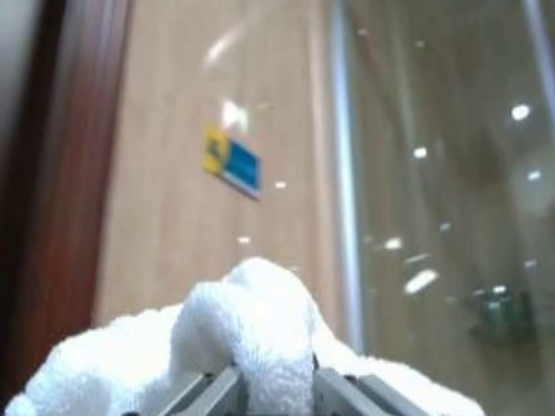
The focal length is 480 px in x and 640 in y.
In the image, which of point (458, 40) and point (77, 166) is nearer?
point (77, 166)

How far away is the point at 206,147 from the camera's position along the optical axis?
72.9cm

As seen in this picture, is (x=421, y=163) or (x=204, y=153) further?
(x=421, y=163)

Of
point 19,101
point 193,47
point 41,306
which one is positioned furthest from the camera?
point 193,47

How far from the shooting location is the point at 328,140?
0.978 m

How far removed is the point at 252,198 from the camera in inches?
30.46

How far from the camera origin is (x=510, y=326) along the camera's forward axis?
2.419 ft

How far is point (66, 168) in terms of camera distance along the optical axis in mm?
536

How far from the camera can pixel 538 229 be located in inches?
29.36

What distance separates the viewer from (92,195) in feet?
1.816

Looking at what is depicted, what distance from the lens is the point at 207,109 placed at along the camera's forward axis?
29.43 inches

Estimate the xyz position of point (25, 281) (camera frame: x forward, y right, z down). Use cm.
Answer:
(49.6, -27.4, 6.0)

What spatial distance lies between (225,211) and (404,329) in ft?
1.182

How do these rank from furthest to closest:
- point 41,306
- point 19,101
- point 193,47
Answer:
point 193,47 → point 19,101 → point 41,306

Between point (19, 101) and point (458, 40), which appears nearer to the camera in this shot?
point (19, 101)

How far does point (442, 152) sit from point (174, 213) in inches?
20.89

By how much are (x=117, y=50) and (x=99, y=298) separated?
26.0 cm

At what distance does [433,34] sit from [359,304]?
1.521 ft

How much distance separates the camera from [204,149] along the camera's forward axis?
725mm

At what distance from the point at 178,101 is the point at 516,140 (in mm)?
554

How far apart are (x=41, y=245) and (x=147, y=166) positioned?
177mm

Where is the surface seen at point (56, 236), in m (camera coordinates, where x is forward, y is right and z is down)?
(0.508, -0.245, 0.023)

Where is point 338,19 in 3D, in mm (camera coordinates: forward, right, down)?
(1101, 139, -327)
